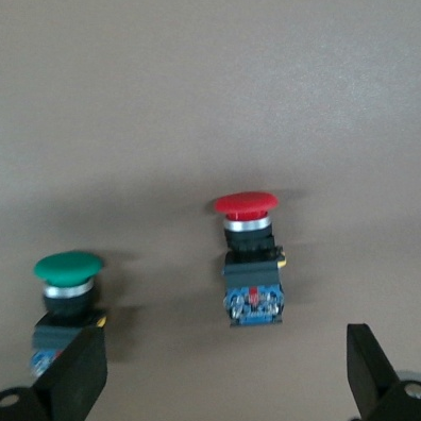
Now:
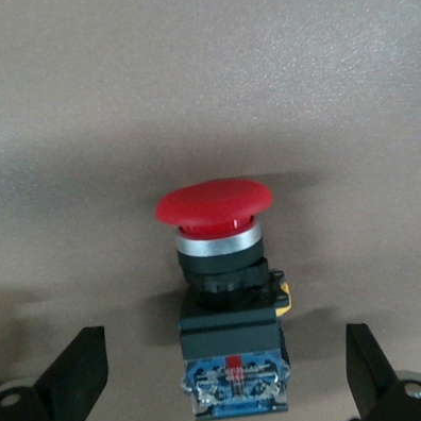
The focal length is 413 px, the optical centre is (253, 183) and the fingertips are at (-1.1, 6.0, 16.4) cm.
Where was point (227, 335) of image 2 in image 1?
[250, 276]
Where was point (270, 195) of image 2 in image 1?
[277, 200]
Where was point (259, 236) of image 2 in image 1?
[270, 222]
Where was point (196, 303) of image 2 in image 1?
[233, 256]
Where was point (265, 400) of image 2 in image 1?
[270, 315]
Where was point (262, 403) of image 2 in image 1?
[268, 316]
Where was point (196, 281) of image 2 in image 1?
[234, 244]
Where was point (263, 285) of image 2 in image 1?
[271, 249]
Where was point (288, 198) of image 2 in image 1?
[287, 204]
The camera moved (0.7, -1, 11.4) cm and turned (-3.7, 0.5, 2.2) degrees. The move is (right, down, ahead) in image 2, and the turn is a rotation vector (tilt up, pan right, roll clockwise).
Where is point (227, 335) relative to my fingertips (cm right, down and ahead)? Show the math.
In image 1: (250, 276)
Lens distortion: small
Corrected for the turn = (250, 276) rotated by (3.7, -0.5, -2.2) degrees = (249, 248)
Parallax in y = 248 - 335 = -87 px
Pixels from centre = 248 - 183 = 65 px
Depth = (focal length * move down - pixels from centre * move ahead) / parallax = (413 * (-1) - 65 * 11.4) / (-87) = (-413 - 741) / (-87) = -1154 / (-87) = 13.3 cm
Right of the camera = (x - centre x) * depth / focal length = (227 - 253) * 13.3 / 413 = -0.8 cm
Down from the camera = (y - centre y) * depth / focal length = (335 - 183) * 13.3 / 413 = 4.9 cm
From the fingertips = (right, down, depth) - fingertips = (-0.8, 4.9, 13.3) - (-1.1, 6.0, 16.4) = (0.3, -1.1, -3.1) cm
Between the fingers? maybe
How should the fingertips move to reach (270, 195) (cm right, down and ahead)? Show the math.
In image 1: (277, 200)
Lens distortion: small, but the point shifts too little to triangulate reliably
Estimated depth ≈ 14.8 cm
Right of the camera = (x - centre x) * depth / focal length = (270 - 253) * 14.8 / 413 = 0.6 cm
Down from the camera = (y - centre y) * depth / focal length = (195 - 183) * 14.8 / 413 = 0.4 cm
From the fingertips = (right, down, depth) - fingertips = (0.6, 0.4, 14.8) - (-1.1, 6.0, 16.4) = (1.7, -5.6, -1.6) cm
Between the fingers? no
